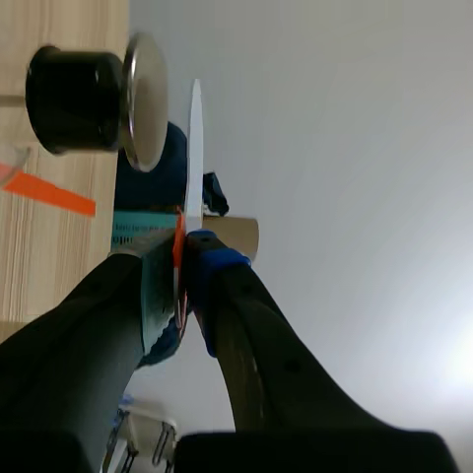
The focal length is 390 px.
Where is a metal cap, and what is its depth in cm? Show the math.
Pixel: (145, 100)
Edges: (142, 170), (148, 34)
Apparent size = √((148 - 142)² + (170 - 34)²) = 136 px
Physical size ≈ 4.6 cm
Depth = focal length × physical size / apparent size = 390 × 4.6 / 136 = 13.2 cm
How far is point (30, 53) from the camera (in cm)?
31.8
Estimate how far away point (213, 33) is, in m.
0.903
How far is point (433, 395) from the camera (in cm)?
164.0
